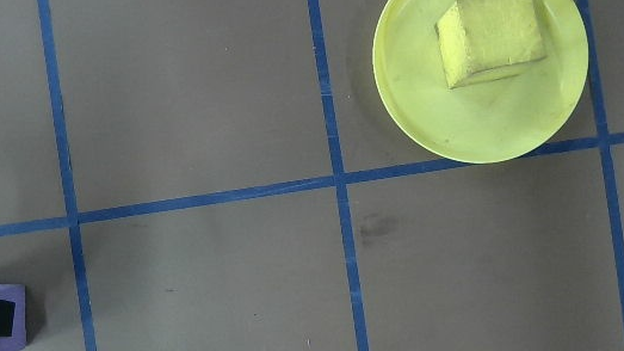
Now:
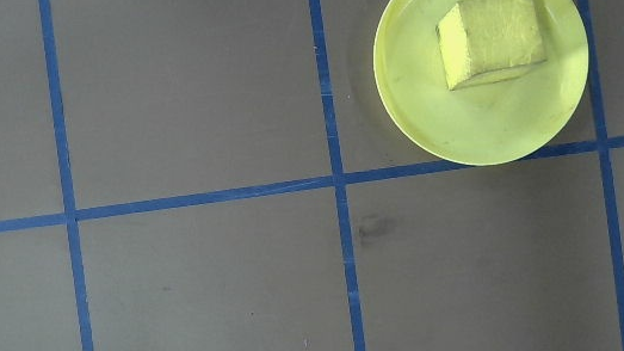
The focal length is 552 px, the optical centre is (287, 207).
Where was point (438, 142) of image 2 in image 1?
[438, 140]
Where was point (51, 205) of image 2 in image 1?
[53, 209]
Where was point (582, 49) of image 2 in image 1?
[582, 46]
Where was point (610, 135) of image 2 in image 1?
[611, 131]
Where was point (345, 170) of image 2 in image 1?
[346, 169]
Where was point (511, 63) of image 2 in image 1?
[510, 61]
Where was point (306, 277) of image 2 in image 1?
[308, 277]
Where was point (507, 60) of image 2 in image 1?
[506, 57]
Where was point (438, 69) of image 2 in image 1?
[437, 68]
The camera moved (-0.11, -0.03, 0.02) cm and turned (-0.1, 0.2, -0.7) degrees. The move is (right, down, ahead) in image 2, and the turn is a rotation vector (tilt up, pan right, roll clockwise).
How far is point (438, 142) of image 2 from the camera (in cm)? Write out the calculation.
In image 1: (438, 140)
Lens distortion: small
With the camera's turn undone = (438, 140) rotated by (0.1, -0.2, 0.7) degrees = (437, 141)
Shift in x = 437 - 438 = -1 px, too small to triangulate
Depth by eye ≈ 49.1 cm
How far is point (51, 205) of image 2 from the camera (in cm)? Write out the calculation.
In image 1: (53, 209)
Lens distortion: small
With the camera's turn undone = (53, 209) rotated by (0.1, -0.2, 0.7) degrees = (51, 205)
Shift in x = 51 - 51 = 0 px, too small to triangulate
Depth by eye ≈ 50.1 cm
